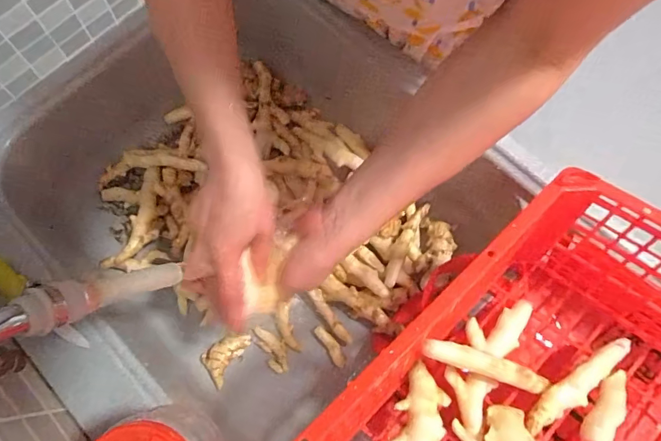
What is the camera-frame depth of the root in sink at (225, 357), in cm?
58.0
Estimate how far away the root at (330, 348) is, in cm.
58.4
